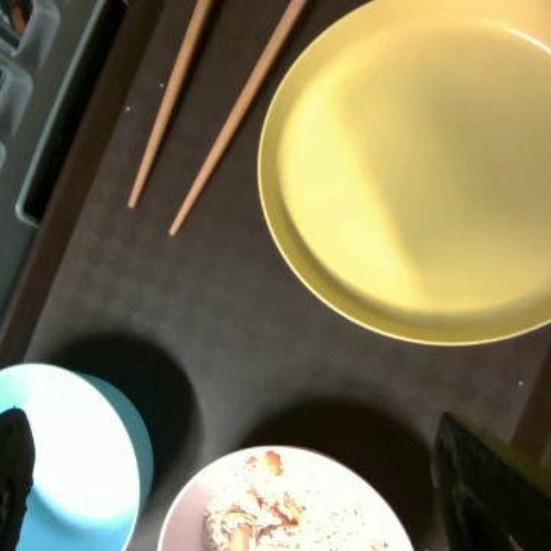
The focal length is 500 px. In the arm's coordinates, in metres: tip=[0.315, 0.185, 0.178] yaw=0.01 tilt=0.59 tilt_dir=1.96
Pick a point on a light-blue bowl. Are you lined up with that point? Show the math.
Light-blue bowl: at (94, 450)
Going straight down, the gripper lands at: (309, 376)
Error right in the image: about -0.125 m
Error up in the image: about -0.047 m
Image right, in the arm's axes = (cos(yaw), sin(yaw)) = (cos(0.01), sin(0.01)) = (1.000, 0.010)
Image up, in the arm's axes = (-sin(yaw), cos(yaw)) = (-0.010, 1.000)
Move = error right * image right + error up * image up = -0.125 * (1.000, 0.010) + (-0.047) * (-0.010, 1.000) = (-0.125, -0.048) m
New position = tip + move = (0.315, 0.185) + (-0.125, -0.048) = (0.190, 0.137) m
Length of the move = sqrt((-0.125)^2 + (-0.048)^2) = 0.134 m
Lined up (within 0.02 m)? 0.134 >= 0.02, so no
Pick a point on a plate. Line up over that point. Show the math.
Plate: at (461, 147)
Going straight down, the gripper lands at: (309, 376)
Error right in the image: about 0.081 m
Error up in the image: about 0.121 m
Image right, in the arm's axes = (cos(yaw), sin(yaw)) = (cos(0.01), sin(0.01)) = (1.000, 0.010)
Image up, in the arm's axes = (-sin(yaw), cos(yaw)) = (-0.010, 1.000)
Move = error right * image right + error up * image up = 0.081 * (1.000, 0.010) + 0.121 * (-0.010, 1.000) = (0.080, 0.122) m
New position = tip + move = (0.315, 0.185) + (0.080, 0.122) = (0.395, 0.307) m
Length of the move = sqrt(0.080^2 + 0.122^2) = 0.146 m
Lined up to begin with (within 0.02 m)? 0.146 >= 0.02, so no
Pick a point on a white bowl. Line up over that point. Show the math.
White bowl: at (311, 467)
Going straight down, the gripper lands at: (309, 376)
Error right in the image: about 0.001 m
Error up in the image: about -0.046 m
Image right, in the arm's axes = (cos(yaw), sin(yaw)) = (cos(0.01), sin(0.01)) = (1.000, 0.010)
Image up, in the arm's axes = (-sin(yaw), cos(yaw)) = (-0.010, 1.000)
Move = error right * image right + error up * image up = 0.001 * (1.000, 0.010) + (-0.046) * (-0.010, 1.000) = (0.001, -0.046) m
New position = tip + move = (0.315, 0.185) + (0.001, -0.046) = (0.316, 0.139) m
Length of the move = sqrt(0.001^2 + (-0.046)^2) = 0.046 m
Lined up to begin with (within 0.02 m)? 0.046 >= 0.02, so no
